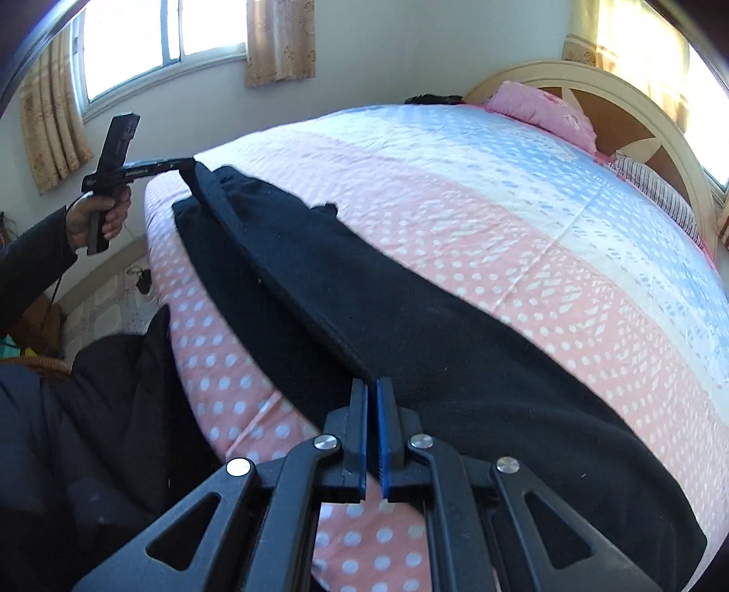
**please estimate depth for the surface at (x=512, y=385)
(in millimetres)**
174 mm

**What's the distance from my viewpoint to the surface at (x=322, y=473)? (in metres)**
0.069 m

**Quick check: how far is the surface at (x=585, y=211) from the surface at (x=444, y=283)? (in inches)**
16.9 in

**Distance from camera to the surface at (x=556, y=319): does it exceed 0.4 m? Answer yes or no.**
no

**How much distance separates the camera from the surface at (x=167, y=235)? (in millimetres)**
312 mm

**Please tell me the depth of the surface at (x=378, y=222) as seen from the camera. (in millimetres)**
320 mm

